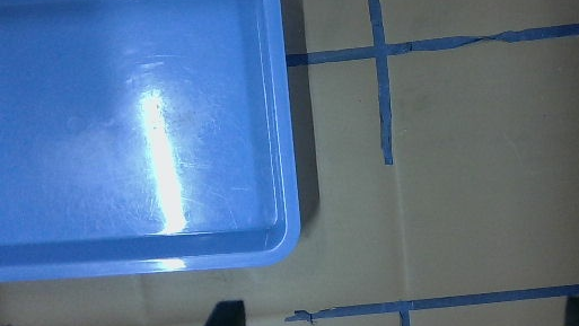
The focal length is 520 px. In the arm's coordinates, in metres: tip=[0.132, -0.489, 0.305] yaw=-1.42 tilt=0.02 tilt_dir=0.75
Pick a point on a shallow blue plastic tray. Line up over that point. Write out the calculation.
Shallow blue plastic tray: pixel (147, 143)
Going straight down, the gripper lands at: (382, 152)
Gap right in the picture ≈ -0.210 m
Gap up in the picture ≈ 0.013 m
Picture right, in the arm's axes = (cos(yaw), sin(yaw)) = (cos(-1.42), sin(-1.42)) = (0.150, -0.989)
Picture up, in the arm's axes = (-sin(yaw), cos(yaw)) = (0.989, 0.150)
Move = gap right * picture right + gap up * picture up = -0.210 * (0.150, -0.989) + 0.013 * (0.989, 0.150) = (-0.019, 0.210) m
Goal = tip + move = (0.132, -0.489) + (-0.019, 0.210) = (0.113, -0.279) m
Distance to move = sqrt((-0.019)^2 + 0.210^2) = 0.211 m
Lined up before moving (within 0.02 m)? 0.211 >= 0.02, so no
